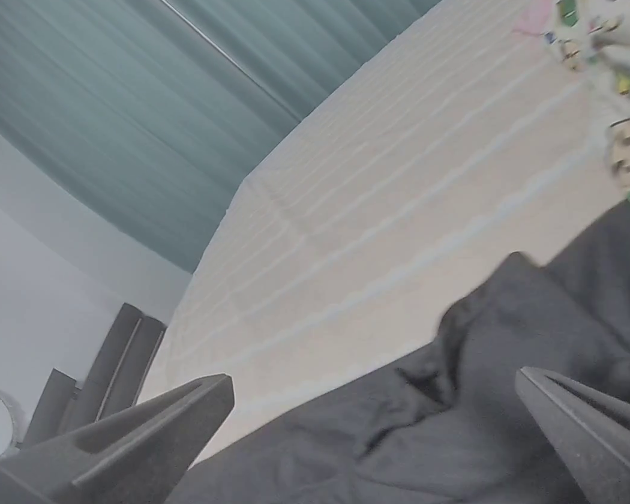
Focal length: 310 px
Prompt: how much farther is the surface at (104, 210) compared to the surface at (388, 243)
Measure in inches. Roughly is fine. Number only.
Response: 73

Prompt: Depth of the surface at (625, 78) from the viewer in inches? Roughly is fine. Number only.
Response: 4

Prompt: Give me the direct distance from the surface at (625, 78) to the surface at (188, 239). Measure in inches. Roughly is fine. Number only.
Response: 98

